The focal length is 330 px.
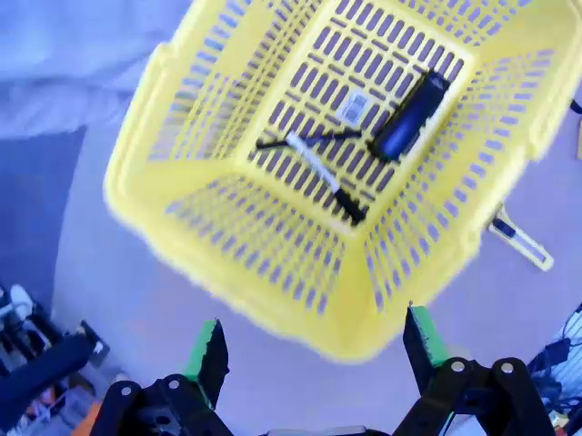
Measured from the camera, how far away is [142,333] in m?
0.549

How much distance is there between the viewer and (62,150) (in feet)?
5.137

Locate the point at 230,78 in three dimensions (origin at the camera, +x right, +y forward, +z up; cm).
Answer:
(-5.5, 28.4, 13.3)

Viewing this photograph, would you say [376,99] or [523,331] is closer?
[376,99]

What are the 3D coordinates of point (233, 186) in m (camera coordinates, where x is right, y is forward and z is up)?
(-0.062, 0.361, 0.038)

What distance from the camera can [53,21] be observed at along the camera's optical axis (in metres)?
0.221

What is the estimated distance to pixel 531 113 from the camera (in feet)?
0.564

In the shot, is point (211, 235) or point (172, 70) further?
point (211, 235)

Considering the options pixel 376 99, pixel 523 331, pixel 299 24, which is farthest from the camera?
pixel 523 331

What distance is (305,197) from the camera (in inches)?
15.80

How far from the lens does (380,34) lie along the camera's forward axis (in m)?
0.327

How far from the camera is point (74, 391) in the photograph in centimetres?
206.8

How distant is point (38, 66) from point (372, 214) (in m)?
0.422

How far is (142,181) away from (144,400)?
20.4cm

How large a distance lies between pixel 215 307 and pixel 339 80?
367mm

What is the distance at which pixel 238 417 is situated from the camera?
554mm

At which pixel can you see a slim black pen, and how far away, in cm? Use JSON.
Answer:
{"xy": [310, 139], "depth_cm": 37.3}

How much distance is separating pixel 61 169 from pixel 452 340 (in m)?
2.032

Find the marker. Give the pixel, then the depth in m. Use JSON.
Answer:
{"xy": [316, 162], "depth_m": 0.372}
